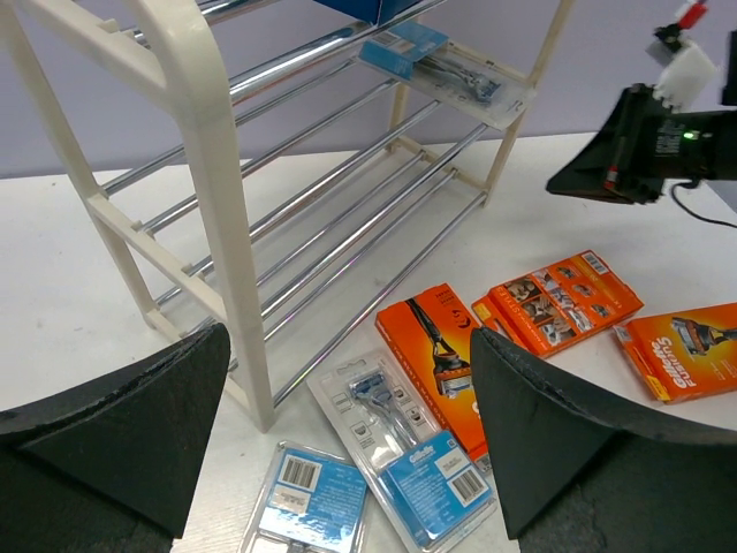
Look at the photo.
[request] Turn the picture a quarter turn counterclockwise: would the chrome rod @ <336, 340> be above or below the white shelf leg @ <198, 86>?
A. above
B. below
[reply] A.
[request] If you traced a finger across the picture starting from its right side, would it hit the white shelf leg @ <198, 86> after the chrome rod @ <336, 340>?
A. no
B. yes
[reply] B.
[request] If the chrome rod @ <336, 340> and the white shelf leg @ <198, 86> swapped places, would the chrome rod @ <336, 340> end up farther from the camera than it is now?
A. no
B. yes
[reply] A.
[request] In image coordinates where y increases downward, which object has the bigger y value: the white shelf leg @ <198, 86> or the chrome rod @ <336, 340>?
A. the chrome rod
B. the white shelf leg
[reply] A.
